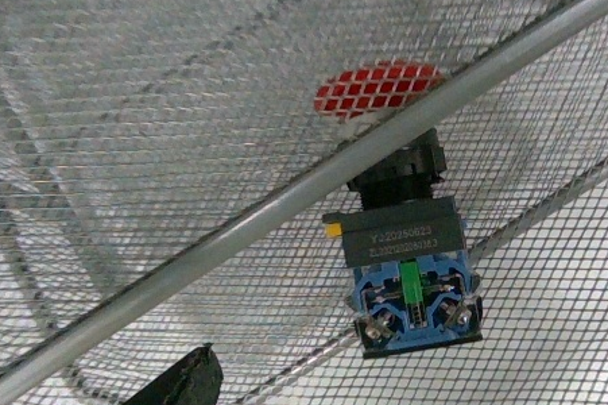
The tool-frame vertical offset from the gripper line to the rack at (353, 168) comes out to 1.0 inches up.
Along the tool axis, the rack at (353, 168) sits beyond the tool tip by 1.1 inches.
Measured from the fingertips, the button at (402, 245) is 1.9 inches away.
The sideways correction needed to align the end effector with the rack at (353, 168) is 0.6 inches to the left.
